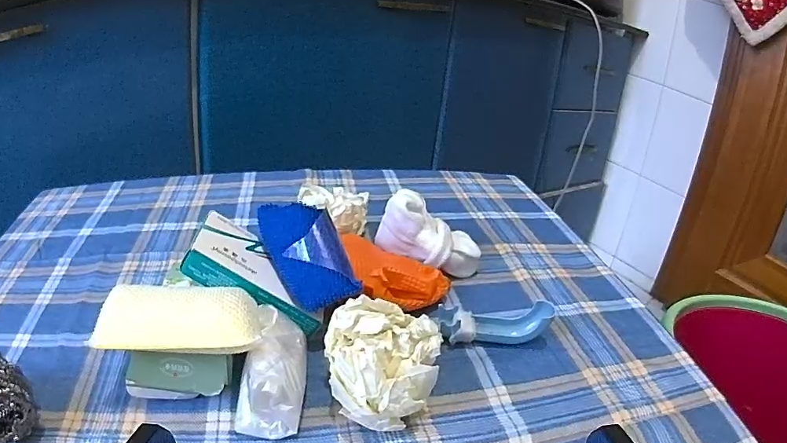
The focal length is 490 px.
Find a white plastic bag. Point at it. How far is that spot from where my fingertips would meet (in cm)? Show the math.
Where the fingertips would meet: at (384, 414), depth ≈ 13.1 cm
White plastic bag: at (276, 369), depth ≈ 22.8 cm
Forward = object depth − fingertip depth = 22.8 − 13.1 = 9.7 cm
Right of the fingertips ≈ -5.2 cm
Down from the fingertips ≈ 0.4 cm
Distance = √(forward² + right² + down²) = √(9.7² + (-5.2)² + 0.4²) = 11.0 cm
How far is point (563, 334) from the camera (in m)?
0.315
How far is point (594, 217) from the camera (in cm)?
149.9
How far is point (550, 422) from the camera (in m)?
0.247
